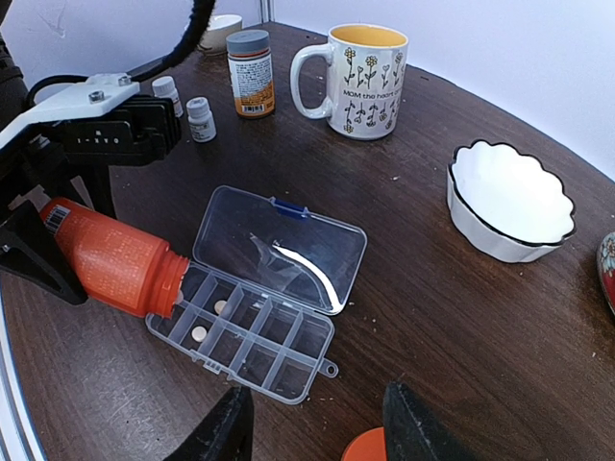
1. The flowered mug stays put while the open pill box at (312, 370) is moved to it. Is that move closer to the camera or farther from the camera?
farther
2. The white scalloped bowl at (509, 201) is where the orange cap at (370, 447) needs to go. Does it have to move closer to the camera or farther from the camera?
farther
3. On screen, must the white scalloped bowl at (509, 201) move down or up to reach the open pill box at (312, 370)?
down
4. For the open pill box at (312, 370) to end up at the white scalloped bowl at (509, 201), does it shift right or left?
right
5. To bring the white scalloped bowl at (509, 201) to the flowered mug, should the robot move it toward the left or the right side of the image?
left
